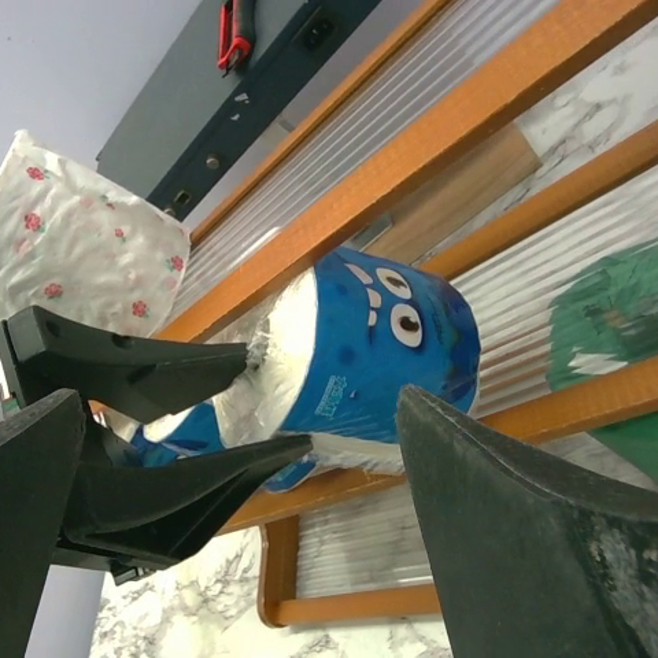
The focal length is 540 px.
In a Ken Burns effect going from the green-wrapped paper towel roll located at <625, 311> to the blue-wrapped cylindrical paper towel roll located at <362, 328>, does the view drift right or left?
left
Suppose the picture is reflected across a vertical line. Would the green-wrapped paper towel roll located at <625, 311> then sit to the right or left of the blue-wrapped cylindrical paper towel roll located at <362, 328>?
left
